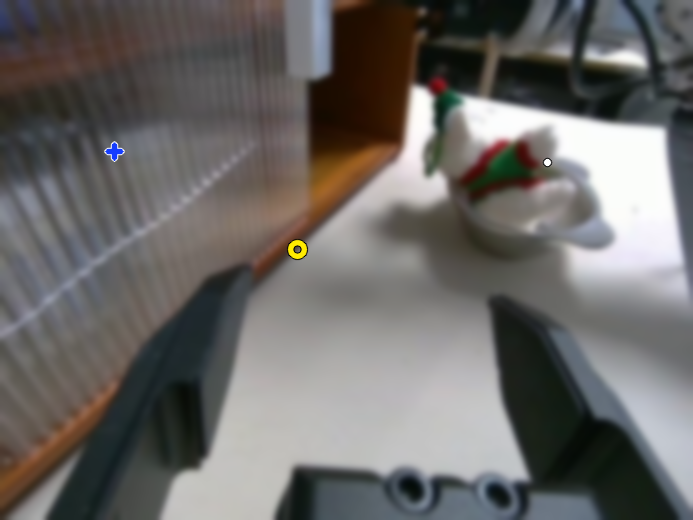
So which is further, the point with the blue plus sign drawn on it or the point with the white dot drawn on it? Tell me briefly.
The point with the white dot drawn on it, I'd say.
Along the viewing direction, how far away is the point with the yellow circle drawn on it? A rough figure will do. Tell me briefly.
Around 32 cm.
